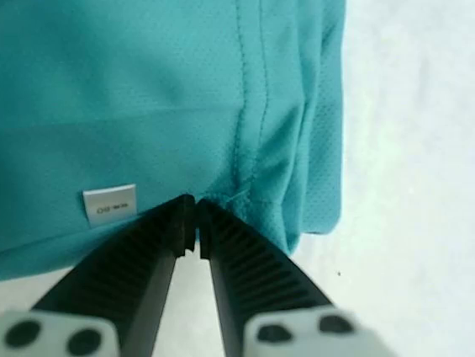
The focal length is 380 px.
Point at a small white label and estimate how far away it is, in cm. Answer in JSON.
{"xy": [111, 204], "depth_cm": 12.3}
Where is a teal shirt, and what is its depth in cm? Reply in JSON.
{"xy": [123, 79], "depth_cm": 11.1}
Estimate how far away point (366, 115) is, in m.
0.121
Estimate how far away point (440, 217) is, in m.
0.131
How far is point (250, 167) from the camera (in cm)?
12.1
